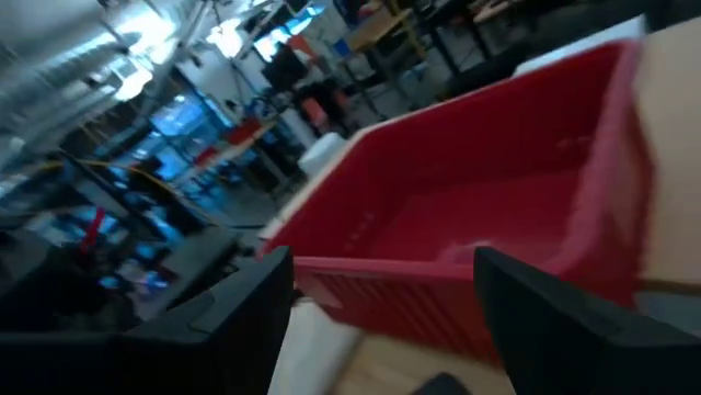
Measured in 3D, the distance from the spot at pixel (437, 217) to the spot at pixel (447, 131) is 187 millimeters.
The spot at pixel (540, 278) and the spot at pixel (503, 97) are 626 millimeters apart.
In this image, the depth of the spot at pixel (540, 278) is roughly 84 millimeters.
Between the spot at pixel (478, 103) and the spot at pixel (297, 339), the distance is 590 millimeters.
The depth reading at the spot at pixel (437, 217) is 791 millimeters.
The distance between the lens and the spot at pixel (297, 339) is 748 millimeters.
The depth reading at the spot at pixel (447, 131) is 750 millimeters.
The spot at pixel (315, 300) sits 647 millimeters from the camera.
